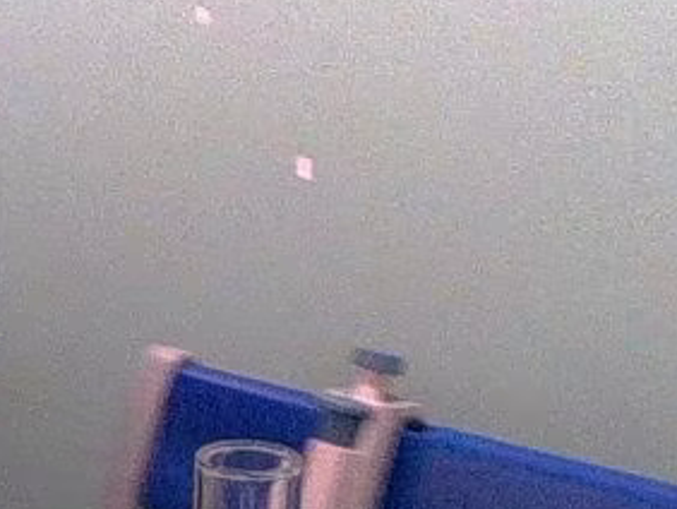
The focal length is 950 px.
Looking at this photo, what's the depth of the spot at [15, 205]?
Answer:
It's 66.5 centimeters away.
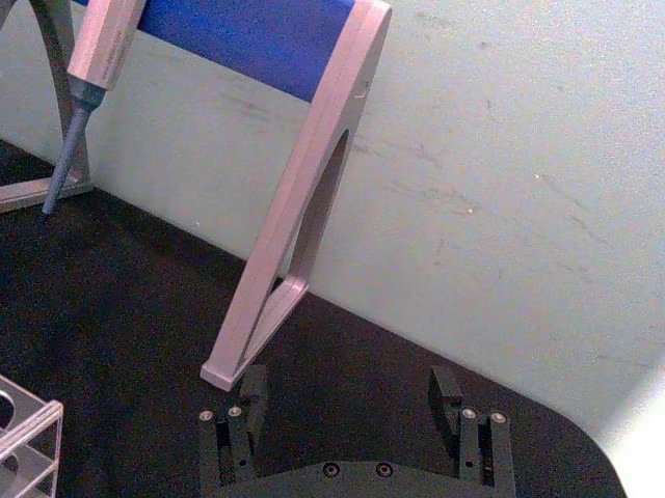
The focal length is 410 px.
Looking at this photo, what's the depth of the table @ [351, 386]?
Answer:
It's 34.4 centimeters away.
